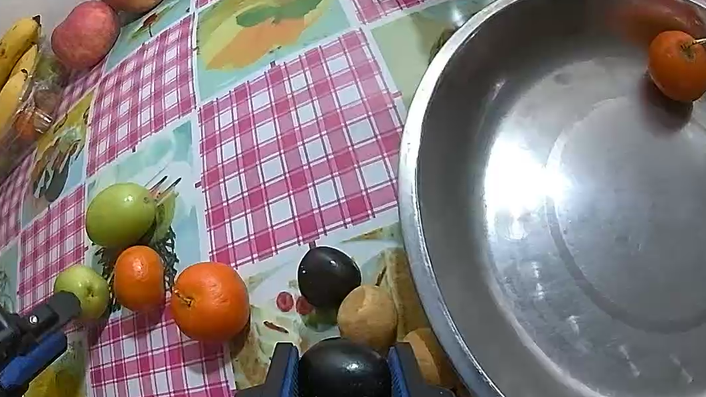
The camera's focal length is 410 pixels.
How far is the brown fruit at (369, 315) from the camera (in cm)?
16.4
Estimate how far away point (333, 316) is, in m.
0.186
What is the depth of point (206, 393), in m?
0.200
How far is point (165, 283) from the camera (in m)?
0.229
